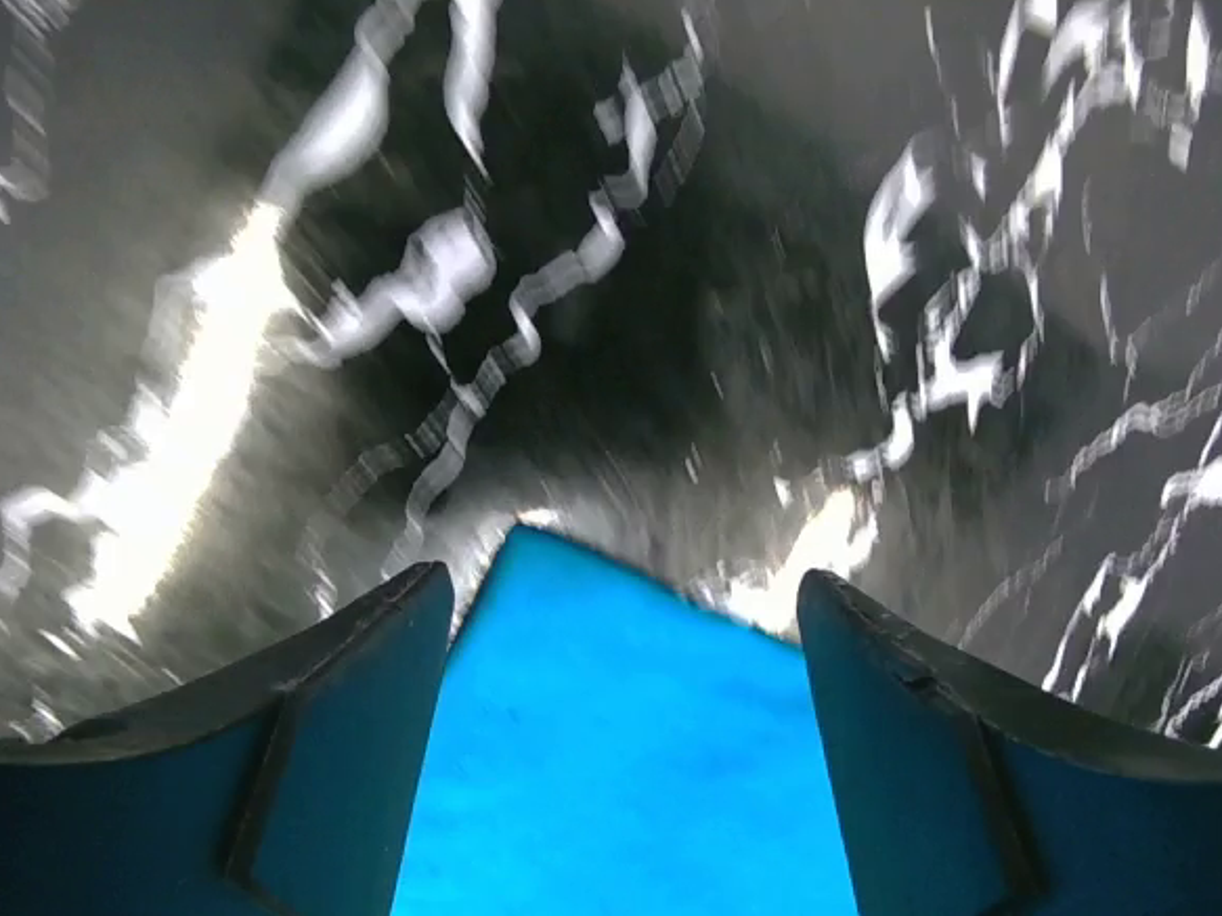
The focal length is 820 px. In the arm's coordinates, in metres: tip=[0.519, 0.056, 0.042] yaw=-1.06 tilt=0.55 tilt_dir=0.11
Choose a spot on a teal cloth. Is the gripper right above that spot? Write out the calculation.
Teal cloth: at (623, 816)
Spot straight below the gripper: (594, 527)
Error right in the picture ≈ 0.007 m
Error up in the picture ≈ -0.082 m
Picture right, in the arm's axes = (cos(yaw), sin(yaw)) = (cos(-1.06), sin(-1.06)) = (0.489, -0.872)
Picture up, in the arm's axes = (-sin(yaw), cos(yaw)) = (0.872, 0.489)
Move = error right × picture right + error up × picture up = 0.007 × (0.489, -0.872) + (-0.082) × (0.872, 0.489) = (-0.068, -0.046) m
New position = tip + move = (0.519, 0.056) + (-0.068, -0.046) = (0.451, 0.010) m
Distance to move = √((-0.068)² + (-0.046)²) = 0.082 m
Lined up (within 0.02 m)? 0.082 ≥ 0.02, so no
